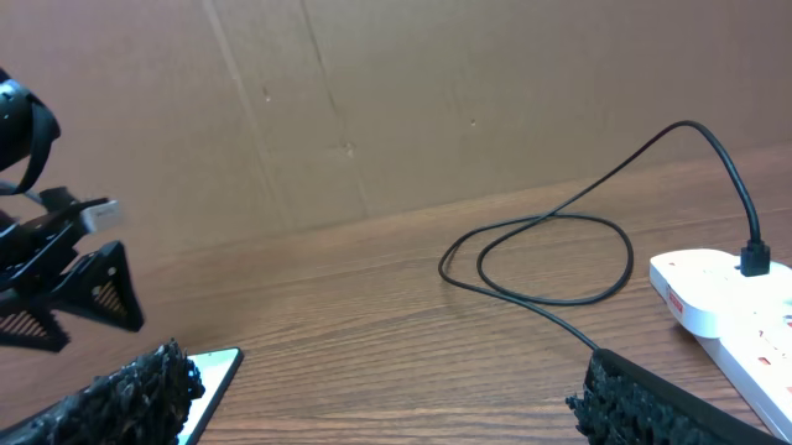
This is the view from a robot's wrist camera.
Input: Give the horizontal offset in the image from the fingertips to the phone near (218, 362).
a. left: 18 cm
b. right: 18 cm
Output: a.
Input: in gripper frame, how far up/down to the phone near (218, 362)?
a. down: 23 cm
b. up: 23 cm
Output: a.
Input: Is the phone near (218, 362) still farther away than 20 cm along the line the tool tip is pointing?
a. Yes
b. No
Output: a.
